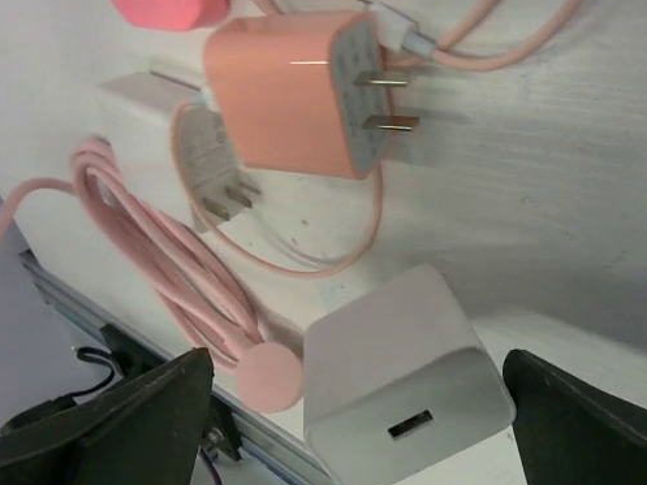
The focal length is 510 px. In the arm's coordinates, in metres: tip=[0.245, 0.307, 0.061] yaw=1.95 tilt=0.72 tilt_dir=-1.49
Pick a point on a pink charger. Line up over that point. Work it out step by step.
Pink charger: pixel (164, 5)
Where the gripper would land: (357, 362)
Gap right in the picture ~ -0.115 m
Gap up in the picture ~ 0.077 m
Picture right, in the arm's axes = (cos(yaw), sin(yaw)) = (cos(1.95), sin(1.95)) = (-0.370, 0.929)
Picture up, in the arm's axes = (-sin(yaw), cos(yaw)) = (-0.929, -0.370)
Move = gap right * picture right + gap up * picture up = -0.115 * (-0.370, 0.929) + 0.077 * (-0.929, -0.370) = (-0.029, -0.135) m
Goal = tip + move = (0.245, 0.307) + (-0.029, -0.135) = (0.216, 0.172) m
Length of the move = sqrt((-0.029)**2 + (-0.135)**2) = 0.138 m
Lined up before the move (within 0.02 m)? 0.138 >= 0.02, so no
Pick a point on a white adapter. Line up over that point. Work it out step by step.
White adapter: pixel (405, 390)
Where the gripper would land: (357, 362)
Gap right in the picture ~ 0.022 m
Gap up in the picture ~ 0.011 m (measured in the arm's xy plane; from this camera angle, the point appears below the landing spot)
Picture right, in the arm's axes = (cos(yaw), sin(yaw)) = (cos(1.95), sin(1.95)) = (-0.370, 0.929)
Picture up, in the arm's axes = (-sin(yaw), cos(yaw)) = (-0.929, -0.370)
Move = gap right * picture right + gap up * picture up = 0.022 * (-0.370, 0.929) + 0.011 * (-0.929, -0.370) = (-0.018, 0.016) m
Goal = tip + move = (0.245, 0.307) + (-0.018, 0.016) = (0.227, 0.323) m
Length of the move = sqrt((-0.018)**2 + 0.016**2) = 0.024 m
Lined up before the move (within 0.02 m)? 0.024 >= 0.02, so no
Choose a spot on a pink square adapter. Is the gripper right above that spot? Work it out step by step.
Pink square adapter: pixel (301, 85)
Where the gripper would land: (357, 362)
Gap right in the picture ~ -0.031 m
Gap up in the picture ~ 0.069 m
Picture right, in the arm's axes = (cos(yaw), sin(yaw)) = (cos(1.95), sin(1.95)) = (-0.370, 0.929)
Picture up, in the arm's axes = (-sin(yaw), cos(yaw)) = (-0.929, -0.370)
Move = gap right * picture right + gap up * picture up = -0.031 * (-0.370, 0.929) + 0.069 * (-0.929, -0.370) = (-0.053, -0.054) m
Goal = tip + move = (0.245, 0.307) + (-0.053, -0.054) = (0.192, 0.253) m
Length of the move = sqrt((-0.053)**2 + (-0.054)**2) = 0.076 m
Lined up (within 0.02 m)? 0.076 >= 0.02, so no
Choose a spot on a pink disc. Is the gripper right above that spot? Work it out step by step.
Pink disc: pixel (268, 371)
Where the gripper would land: (357, 362)
Gap right in the picture ~ -0.091 m
Gap up in the picture ~ -0.091 m
Picture right, in the arm's axes = (cos(yaw), sin(yaw)) = (cos(1.95), sin(1.95)) = (-0.370, 0.929)
Picture up, in the arm's axes = (-sin(yaw), cos(yaw)) = (-0.929, -0.370)
Move = gap right * picture right + gap up * picture up = -0.091 * (-0.370, 0.929) + (-0.091) * (-0.929, -0.370) = (0.118, -0.051) m
Goal = tip + move = (0.245, 0.307) + (0.118, -0.051) = (0.363, 0.256) m
Length of the move = sqrt(0.118**2 + (-0.051)**2) = 0.129 m
Lined up (within 0.02 m)? 0.129 >= 0.02, so no
